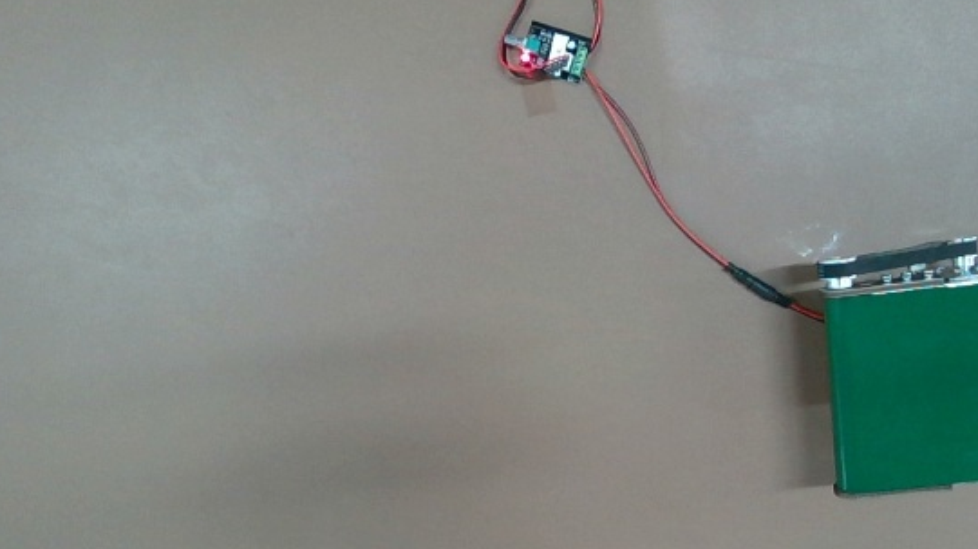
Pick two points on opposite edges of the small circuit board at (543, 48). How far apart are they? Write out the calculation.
Real size ~ 6.1 cm
Edge pixels: (509, 37), (585, 63)
Size in pixels = sqrt((585 - 509)**2 + (63 - 37)**2) = 80 px
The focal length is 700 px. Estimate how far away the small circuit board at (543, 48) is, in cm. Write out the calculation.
Depth = focal length * real size / size in pixels = 700 * 6.1 / 80 = 53.4 cm
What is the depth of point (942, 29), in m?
0.522
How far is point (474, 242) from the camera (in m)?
0.575
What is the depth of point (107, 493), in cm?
63.9
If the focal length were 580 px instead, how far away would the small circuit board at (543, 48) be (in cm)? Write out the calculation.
Depth = focal length * real size / size in pixels = 580 * 6.1 / 80 = 44.2 cm
